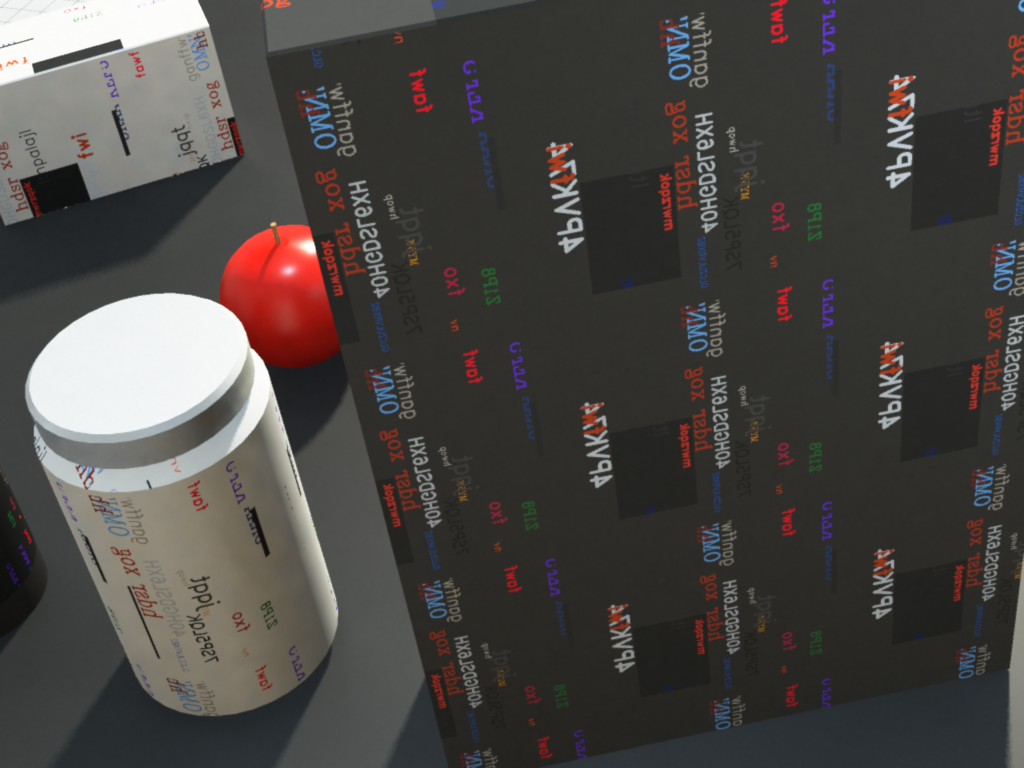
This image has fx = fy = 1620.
Estimate depth: point x=623, y=121. Give it in centimeters.
38.7
What's the distance to the jar seen at x=184, y=501 from the camera position? Give it in centimeters.
50.6
is point x=814, y=119 further away than 25 centimeters from cam
(yes/no)
yes
